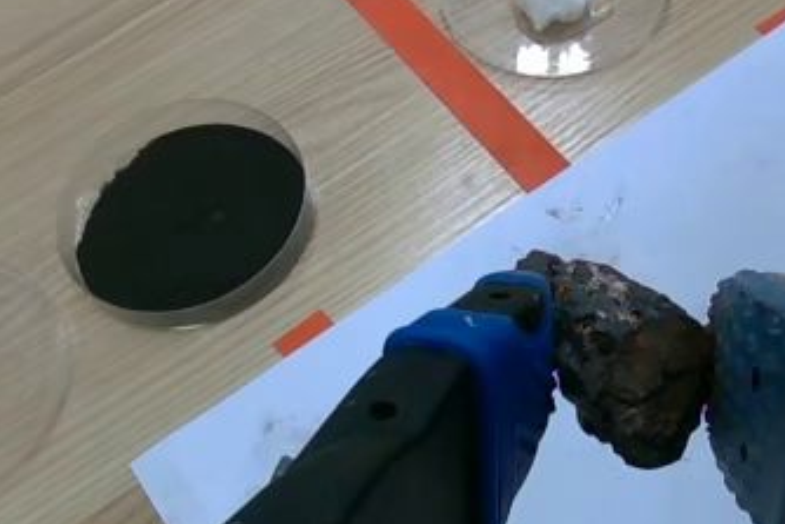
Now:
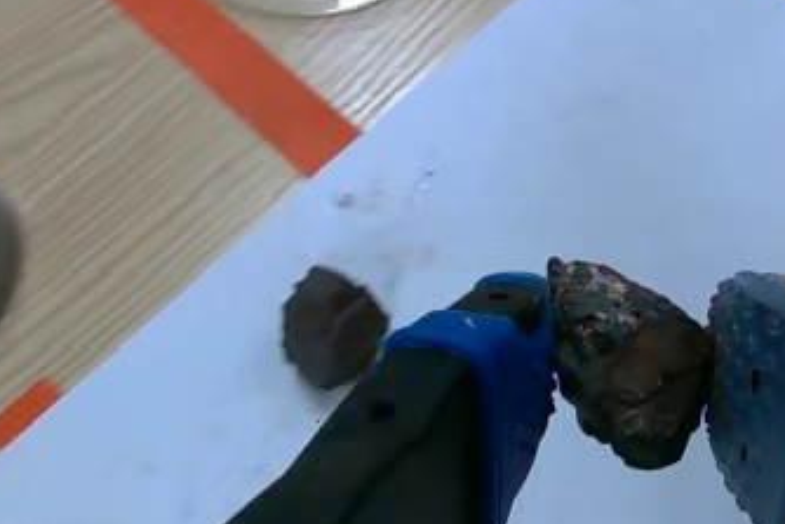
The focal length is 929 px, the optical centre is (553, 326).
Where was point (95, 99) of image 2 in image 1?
[377, 120]
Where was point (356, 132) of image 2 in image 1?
[566, 164]
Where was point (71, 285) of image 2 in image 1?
[347, 248]
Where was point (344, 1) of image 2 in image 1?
[567, 68]
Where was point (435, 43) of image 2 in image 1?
[633, 106]
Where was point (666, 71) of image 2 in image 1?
out of view
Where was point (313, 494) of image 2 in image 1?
on the gripper
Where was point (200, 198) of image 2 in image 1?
[447, 198]
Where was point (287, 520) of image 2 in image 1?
on the gripper
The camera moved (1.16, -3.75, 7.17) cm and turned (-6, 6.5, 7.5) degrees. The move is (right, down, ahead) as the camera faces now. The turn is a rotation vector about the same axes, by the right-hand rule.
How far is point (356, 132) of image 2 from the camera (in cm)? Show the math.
Same point in image 1: (566, 164)
Lens distortion: small
Without the rotation = (566, 164) rotated by (6, -6.5, -7.5) degrees = (431, 67)
Shift in x = 431 - 356 = 75 px
Pixels from centre = 431 - 553 = -122 px
Depth = (focal length · move right - pixels from centre · move ahead) / shift = (929 · 1.16 - (-122) · 7.17) / 75 = (1077.64 - (-874.74)) / 75 = 1952.38 / 75 = 26.0 cm
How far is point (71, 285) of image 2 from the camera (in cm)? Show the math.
Same point in image 1: (347, 248)
Lens distortion: small
Without the rotation = (347, 248) rotated by (6, -6.5, -7.5) degrees = (214, 181)
Shift in x = 214 - 71 = 143 px
Pixels from centre = 214 - 553 = -339 px
Depth = (focal length · move right - pixels from centre · move ahead) / shift = (929 · 1.16 - (-339) · 7.17) / 143 = (1077.64 - (-2430.63)) / 143 = 3508.27 / 143 = 24.5 cm
